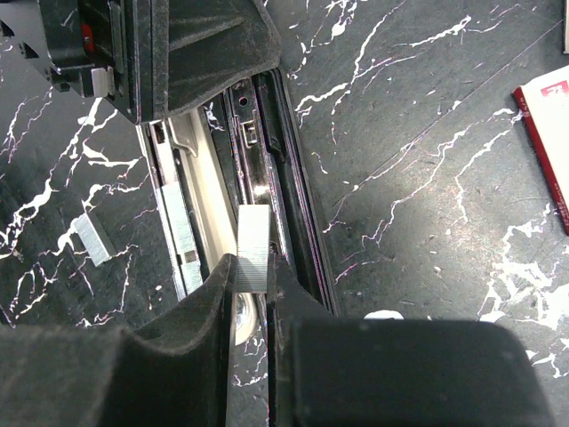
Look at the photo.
So which is further, the surface at [285, 57] or the surface at [12, 115]?
Options: the surface at [285, 57] | the surface at [12, 115]
the surface at [12, 115]
So which is further, the surface at [156, 49] or the surface at [538, 281]?
Options: the surface at [538, 281] | the surface at [156, 49]
the surface at [538, 281]
So which is further, the surface at [288, 94] or the surface at [195, 61]?
Options: the surface at [195, 61] | the surface at [288, 94]
the surface at [288, 94]
What's the distance to the surface at [321, 159] from the camera position?
Options: 11.2 centimetres | 6.4 centimetres | 19.7 centimetres
19.7 centimetres
